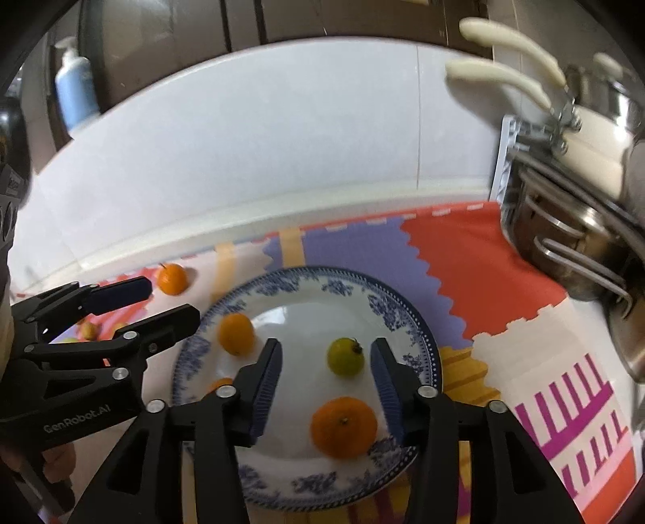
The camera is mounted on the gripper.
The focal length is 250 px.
<question>Is the blue-patterned white plate at column 306, row 290 nearer to the point the photo was taken from than the green fruit at column 346, row 357?</question>
<answer>No</answer>
<question>Is point column 521, row 374 nearer to the point the photo was taken from than point column 168, row 153?</question>
<answer>Yes</answer>
<question>Is point column 292, row 235 nearer to the point the photo was taken from than the orange fruit at column 236, row 333?</question>
<answer>No</answer>
